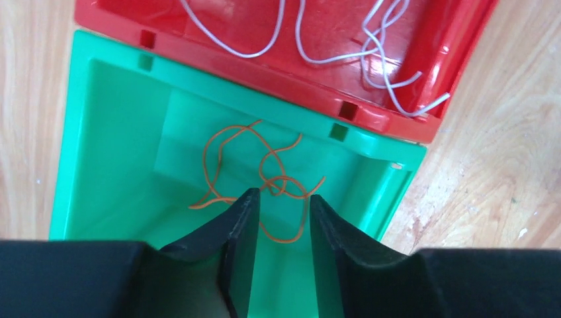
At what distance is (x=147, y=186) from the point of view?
21.0 cm

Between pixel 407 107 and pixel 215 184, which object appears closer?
pixel 407 107

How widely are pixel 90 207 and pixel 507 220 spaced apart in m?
0.270

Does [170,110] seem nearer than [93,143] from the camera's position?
No

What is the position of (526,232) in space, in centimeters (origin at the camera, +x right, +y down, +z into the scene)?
(17.1, 5.0, 20.0)

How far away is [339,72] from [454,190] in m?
0.115

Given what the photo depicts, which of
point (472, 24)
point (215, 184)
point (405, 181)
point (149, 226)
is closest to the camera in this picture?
point (472, 24)

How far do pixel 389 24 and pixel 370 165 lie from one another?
3.36 inches

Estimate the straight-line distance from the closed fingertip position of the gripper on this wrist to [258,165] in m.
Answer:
0.063

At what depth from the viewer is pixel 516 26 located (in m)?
0.169

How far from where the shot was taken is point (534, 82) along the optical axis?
0.576 feet

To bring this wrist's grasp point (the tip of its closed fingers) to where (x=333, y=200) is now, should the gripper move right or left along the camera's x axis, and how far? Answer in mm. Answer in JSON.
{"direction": "right", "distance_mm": 35}

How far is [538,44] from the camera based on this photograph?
17.0cm

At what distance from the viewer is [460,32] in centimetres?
13.3

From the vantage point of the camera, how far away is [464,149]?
0.191m

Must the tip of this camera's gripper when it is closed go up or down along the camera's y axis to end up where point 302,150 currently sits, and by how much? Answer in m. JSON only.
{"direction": "up", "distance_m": 0.026}

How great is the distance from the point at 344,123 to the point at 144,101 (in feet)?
0.409

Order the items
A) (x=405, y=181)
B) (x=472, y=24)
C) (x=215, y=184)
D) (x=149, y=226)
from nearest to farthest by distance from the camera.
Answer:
1. (x=472, y=24)
2. (x=405, y=181)
3. (x=149, y=226)
4. (x=215, y=184)

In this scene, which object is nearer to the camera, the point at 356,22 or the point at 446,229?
the point at 356,22

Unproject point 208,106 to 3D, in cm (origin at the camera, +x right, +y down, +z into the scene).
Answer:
(-5.5, -3.9, 20.1)

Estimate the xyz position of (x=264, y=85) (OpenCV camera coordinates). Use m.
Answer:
(-0.009, -0.031, 0.118)

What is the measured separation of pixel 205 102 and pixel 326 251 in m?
0.157

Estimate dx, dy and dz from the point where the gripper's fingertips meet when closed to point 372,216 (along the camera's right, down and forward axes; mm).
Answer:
(50, 12, 13)

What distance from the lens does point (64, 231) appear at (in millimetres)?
148

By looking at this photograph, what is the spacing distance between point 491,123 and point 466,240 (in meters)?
0.086

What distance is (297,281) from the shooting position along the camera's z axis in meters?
0.187

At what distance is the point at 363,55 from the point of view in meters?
0.176
